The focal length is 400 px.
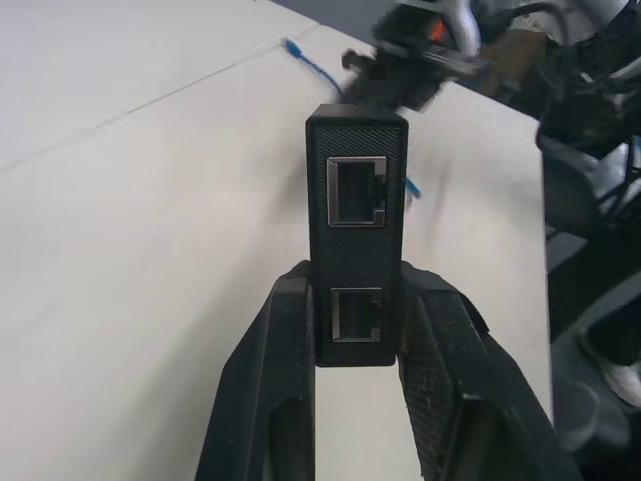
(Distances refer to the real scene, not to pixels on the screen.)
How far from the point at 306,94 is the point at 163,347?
0.329 meters

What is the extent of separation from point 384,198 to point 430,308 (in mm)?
25

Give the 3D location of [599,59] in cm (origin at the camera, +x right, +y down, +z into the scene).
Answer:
(20.6, -13.5, 28.8)

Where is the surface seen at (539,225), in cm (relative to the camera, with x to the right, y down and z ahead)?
(22.1, -1.7, 39.6)

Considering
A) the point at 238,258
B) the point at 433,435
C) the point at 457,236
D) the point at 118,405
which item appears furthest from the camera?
the point at 457,236

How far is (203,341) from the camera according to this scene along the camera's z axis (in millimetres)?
208

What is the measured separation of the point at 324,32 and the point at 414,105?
396mm

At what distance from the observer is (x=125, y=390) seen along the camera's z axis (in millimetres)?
183

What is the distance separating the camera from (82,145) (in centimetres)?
28.6

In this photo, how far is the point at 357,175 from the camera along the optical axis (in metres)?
0.081

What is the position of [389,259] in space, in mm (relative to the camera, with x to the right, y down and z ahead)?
(15, 4, 85)

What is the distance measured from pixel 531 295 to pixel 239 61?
15.11 inches

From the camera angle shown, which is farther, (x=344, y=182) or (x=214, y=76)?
(x=214, y=76)

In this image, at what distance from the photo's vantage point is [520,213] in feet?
1.315

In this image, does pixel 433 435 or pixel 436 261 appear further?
pixel 436 261

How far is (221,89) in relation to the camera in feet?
1.285

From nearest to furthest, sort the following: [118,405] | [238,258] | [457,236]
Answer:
[118,405]
[238,258]
[457,236]

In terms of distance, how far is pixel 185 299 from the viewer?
0.222 m

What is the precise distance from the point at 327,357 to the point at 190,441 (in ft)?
0.397

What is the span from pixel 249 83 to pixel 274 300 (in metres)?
0.392

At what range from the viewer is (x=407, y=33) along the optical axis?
0.242 m

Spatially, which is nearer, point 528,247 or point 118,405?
point 118,405

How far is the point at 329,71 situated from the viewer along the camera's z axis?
49.7 centimetres
